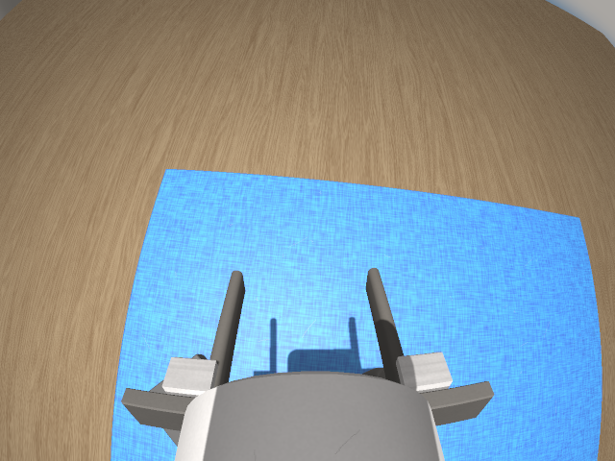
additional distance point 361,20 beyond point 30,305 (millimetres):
855
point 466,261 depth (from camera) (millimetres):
324
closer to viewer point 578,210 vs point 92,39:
point 578,210
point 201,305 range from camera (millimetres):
291
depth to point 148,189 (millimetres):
1200
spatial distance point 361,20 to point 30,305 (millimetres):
2461
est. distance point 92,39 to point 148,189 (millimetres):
1650
